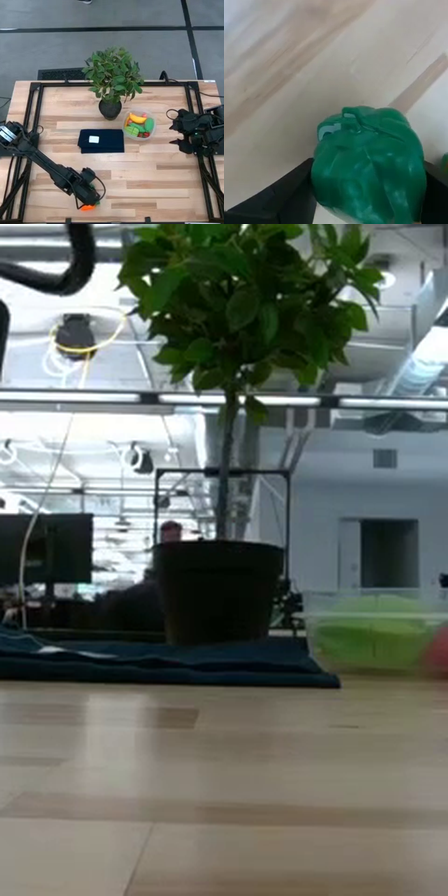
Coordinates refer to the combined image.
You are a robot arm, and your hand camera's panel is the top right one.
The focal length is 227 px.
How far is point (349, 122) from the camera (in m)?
0.09
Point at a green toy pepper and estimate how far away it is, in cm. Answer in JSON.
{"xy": [368, 177], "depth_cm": 7.8}
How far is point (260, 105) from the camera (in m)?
0.10
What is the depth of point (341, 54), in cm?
10.9
